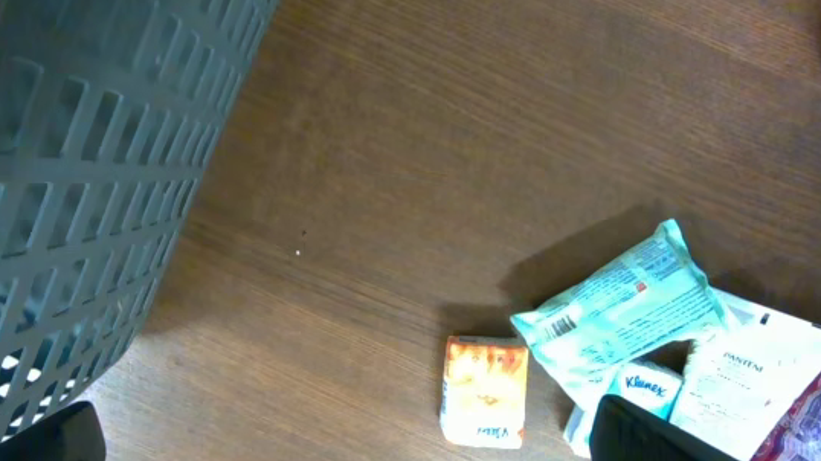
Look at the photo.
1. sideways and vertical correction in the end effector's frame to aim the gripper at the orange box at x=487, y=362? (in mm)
Right 94 mm, down 148 mm.
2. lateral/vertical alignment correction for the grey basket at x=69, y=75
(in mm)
Left 91 mm, up 53 mm.
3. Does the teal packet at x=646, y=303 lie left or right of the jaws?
Right.
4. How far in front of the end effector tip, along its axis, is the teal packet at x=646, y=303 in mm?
199 mm.
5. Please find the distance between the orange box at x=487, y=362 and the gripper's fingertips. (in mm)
270 mm.
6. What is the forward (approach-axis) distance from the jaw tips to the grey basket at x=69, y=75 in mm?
97 mm.
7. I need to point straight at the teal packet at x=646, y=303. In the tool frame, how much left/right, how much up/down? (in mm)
Right 189 mm, down 96 mm.
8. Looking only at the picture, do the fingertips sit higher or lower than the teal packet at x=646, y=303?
Lower.
